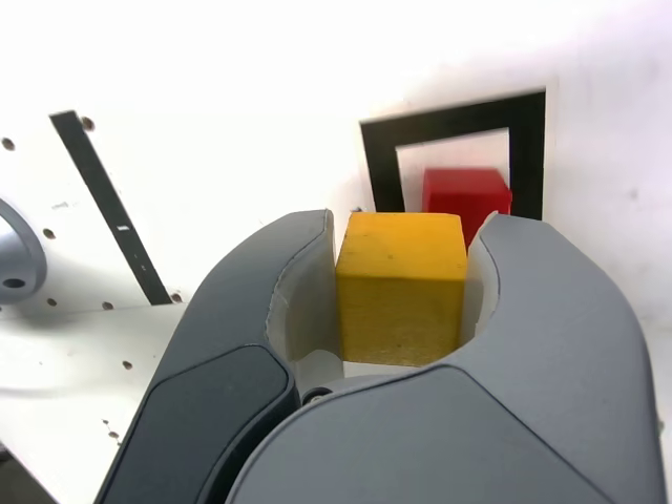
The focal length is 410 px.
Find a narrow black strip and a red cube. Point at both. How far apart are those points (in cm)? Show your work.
Narrow black strip: pixel (66, 123), depth ≈ 25.6 cm
Red cube: pixel (469, 193), depth ≈ 20.4 cm
Offset across the image ≈ 24.2 cm
Depth offset = 25.6 − 20.4 = 5.2 cm
Distance = √(offset across the image² + depth offset²) = √(24.2² + 5.2²) = 24.8 cm
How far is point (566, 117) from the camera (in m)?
0.215
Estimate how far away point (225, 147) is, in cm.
25.0
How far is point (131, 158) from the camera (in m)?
0.262
